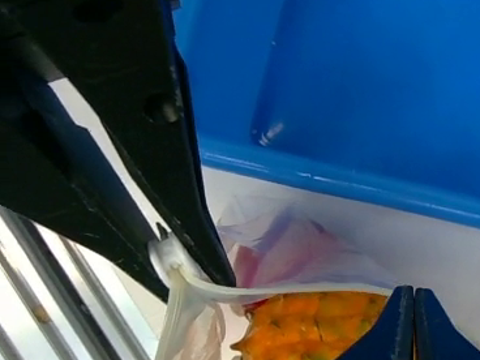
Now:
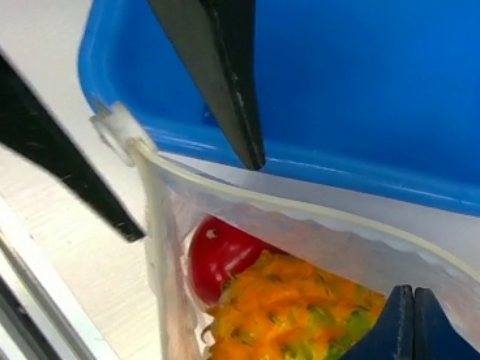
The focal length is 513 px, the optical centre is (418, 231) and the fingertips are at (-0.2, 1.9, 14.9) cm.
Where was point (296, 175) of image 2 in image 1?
[336, 192]
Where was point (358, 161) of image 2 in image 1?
[392, 180]
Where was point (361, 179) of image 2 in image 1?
[395, 197]
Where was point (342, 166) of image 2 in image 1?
[377, 184]
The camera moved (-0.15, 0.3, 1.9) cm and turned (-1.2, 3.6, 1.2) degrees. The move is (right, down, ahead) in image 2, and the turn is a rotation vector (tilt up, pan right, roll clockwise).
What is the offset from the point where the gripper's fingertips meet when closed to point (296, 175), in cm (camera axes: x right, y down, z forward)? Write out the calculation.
Same point in image 1: (336, 192)
Lens distortion: small
Without the rotation = (336, 192) rotated by (1.2, -3.6, -1.2) degrees = (301, 183)
Shift in y = 183 - 175 = 8 px, too small to triangulate
Depth by eye ≈ 27.9 cm
Right of the camera = (x - centre x) × depth / focal length = (296 - 418) × 27.9 / 513 = -6.6 cm
Down from the camera = (y - centre y) × depth / focal length = (175 - 231) × 27.9 / 513 = -3.0 cm
From the fingertips = (right, down, depth) - fingertips = (-6.6, -3.0, 27.9) - (-0.2, 1.9, 14.9) = (-6.4, -4.9, 13.0) cm
Between the fingers? no
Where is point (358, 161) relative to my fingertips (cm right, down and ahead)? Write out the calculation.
Same point in image 1: (392, 180)
Lens distortion: small
Without the rotation = (392, 180) rotated by (1.2, -3.6, -1.2) degrees = (358, 170)
Shift in y = 170 - 161 = 9 px, too small to triangulate
Depth by eye ≈ 28.7 cm
Right of the camera = (x - centre x) × depth / focal length = (358 - 418) × 28.7 / 513 = -3.4 cm
Down from the camera = (y - centre y) × depth / focal length = (161 - 231) × 28.7 / 513 = -3.9 cm
From the fingertips = (right, down, depth) - fingertips = (-3.4, -3.9, 28.7) - (-0.2, 1.9, 14.9) = (-3.2, -5.8, 13.8) cm
Between the fingers? no
